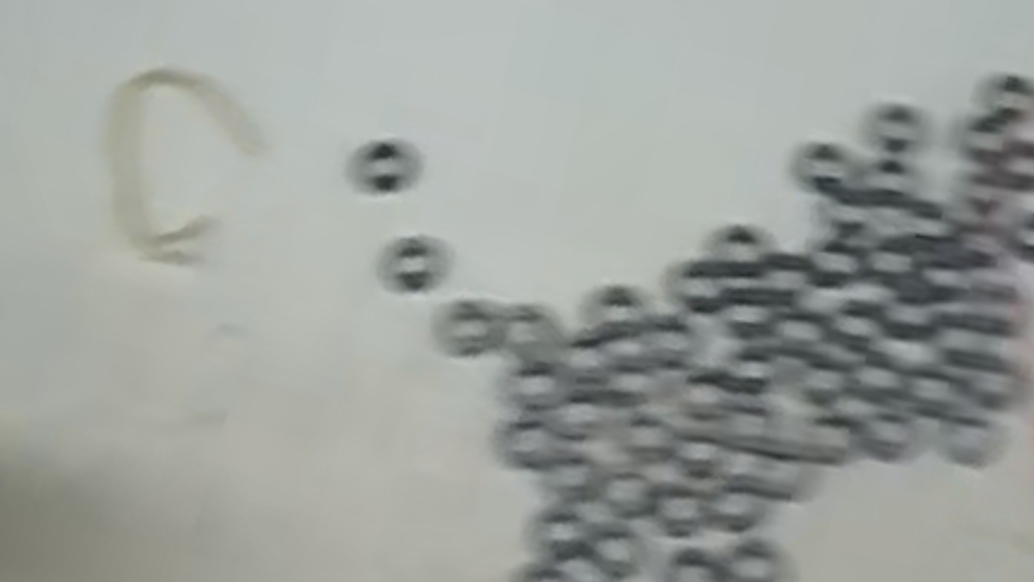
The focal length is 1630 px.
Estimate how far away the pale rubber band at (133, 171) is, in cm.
31.3
